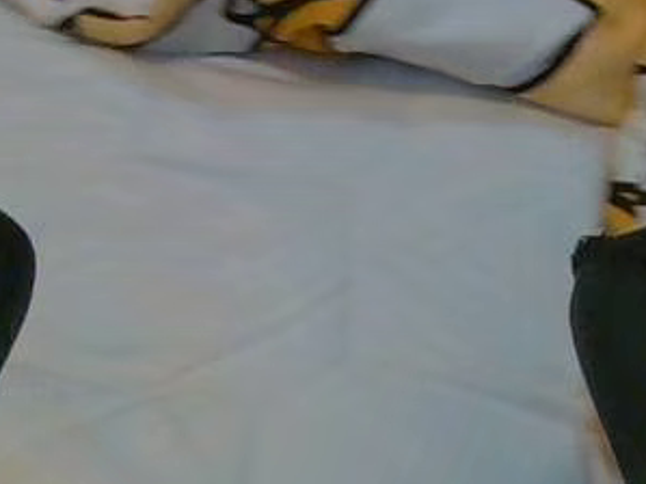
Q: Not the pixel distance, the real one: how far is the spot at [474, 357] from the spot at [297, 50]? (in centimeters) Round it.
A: 17cm
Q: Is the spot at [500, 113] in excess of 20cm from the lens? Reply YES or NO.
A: YES
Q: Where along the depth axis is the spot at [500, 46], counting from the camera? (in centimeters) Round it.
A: 40cm
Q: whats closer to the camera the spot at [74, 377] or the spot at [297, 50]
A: the spot at [74, 377]
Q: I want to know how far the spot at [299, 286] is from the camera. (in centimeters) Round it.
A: 34cm
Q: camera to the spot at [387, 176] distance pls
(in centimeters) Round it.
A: 38cm
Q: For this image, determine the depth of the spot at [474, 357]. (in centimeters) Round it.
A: 33cm
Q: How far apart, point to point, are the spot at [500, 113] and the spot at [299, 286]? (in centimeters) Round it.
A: 13cm
